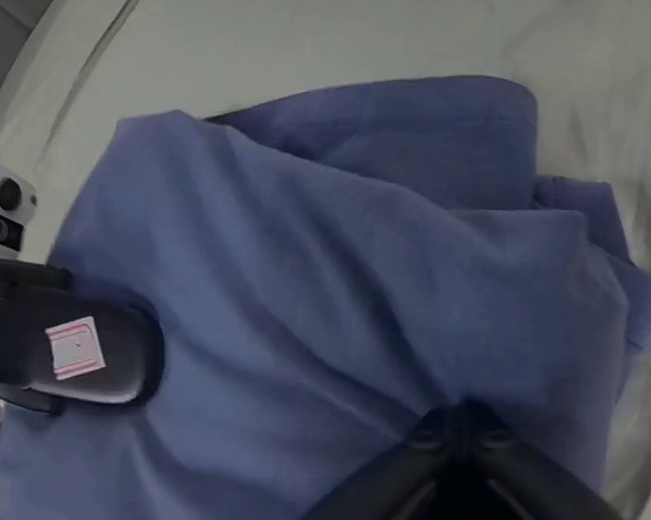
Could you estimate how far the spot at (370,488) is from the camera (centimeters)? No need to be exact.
7 cm or so.
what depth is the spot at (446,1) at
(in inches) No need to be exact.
6 in.
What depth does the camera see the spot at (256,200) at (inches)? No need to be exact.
Roughly 6 in.
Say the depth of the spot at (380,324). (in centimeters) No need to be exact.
13 cm from the camera.
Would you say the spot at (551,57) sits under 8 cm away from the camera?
no
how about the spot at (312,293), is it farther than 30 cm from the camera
no
